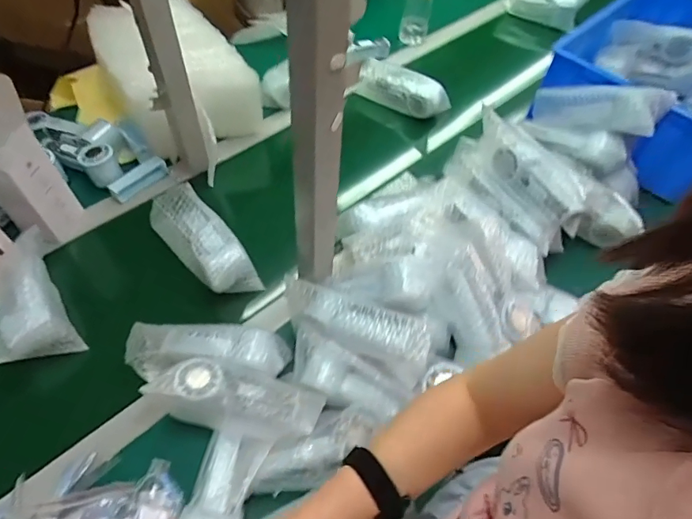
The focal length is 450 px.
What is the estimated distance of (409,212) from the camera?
733 millimetres

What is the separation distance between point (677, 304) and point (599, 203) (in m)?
0.603

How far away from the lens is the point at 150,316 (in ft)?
3.000

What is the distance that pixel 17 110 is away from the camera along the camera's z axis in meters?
0.587

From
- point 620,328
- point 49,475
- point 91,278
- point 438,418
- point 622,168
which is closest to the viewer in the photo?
point 620,328

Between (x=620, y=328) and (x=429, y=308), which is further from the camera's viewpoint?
(x=429, y=308)

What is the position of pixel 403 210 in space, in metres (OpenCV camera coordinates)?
(0.094, -0.081, 0.737)

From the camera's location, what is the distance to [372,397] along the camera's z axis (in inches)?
21.67

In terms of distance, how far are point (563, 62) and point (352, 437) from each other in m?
0.804

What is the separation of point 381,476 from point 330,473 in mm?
157

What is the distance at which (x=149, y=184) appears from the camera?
0.779m

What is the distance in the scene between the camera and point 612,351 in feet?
0.703

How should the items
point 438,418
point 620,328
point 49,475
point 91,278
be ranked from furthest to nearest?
point 91,278
point 49,475
point 438,418
point 620,328

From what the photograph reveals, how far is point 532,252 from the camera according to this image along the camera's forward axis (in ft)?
2.079

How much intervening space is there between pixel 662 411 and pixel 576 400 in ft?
0.197

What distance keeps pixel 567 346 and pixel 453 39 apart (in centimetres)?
99.4

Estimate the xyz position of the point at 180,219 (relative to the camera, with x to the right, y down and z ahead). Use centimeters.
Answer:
(-25.9, -6.2, 69.7)

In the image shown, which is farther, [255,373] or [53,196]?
[53,196]

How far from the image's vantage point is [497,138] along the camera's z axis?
684 millimetres

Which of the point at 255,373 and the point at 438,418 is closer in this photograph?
the point at 438,418

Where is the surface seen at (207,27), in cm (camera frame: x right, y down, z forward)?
(-27.2, -45.4, 87.5)

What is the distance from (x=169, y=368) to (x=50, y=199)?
318 mm

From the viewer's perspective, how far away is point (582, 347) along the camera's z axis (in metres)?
0.281
